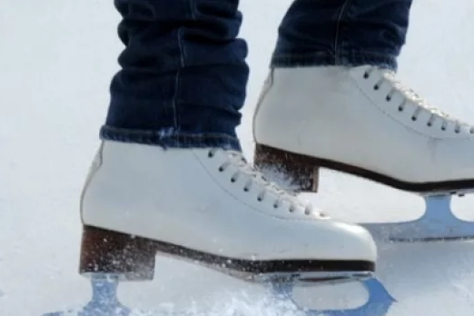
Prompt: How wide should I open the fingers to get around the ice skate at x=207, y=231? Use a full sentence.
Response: The width of the ice skate at x=207, y=231 is 0.10 meters.

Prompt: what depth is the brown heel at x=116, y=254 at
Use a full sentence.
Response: The brown heel at x=116, y=254 is at a depth of 1.32 meters.

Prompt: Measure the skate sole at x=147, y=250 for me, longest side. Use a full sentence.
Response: A ruler laid along the skate sole at x=147, y=250 would read about 0.25 meters.

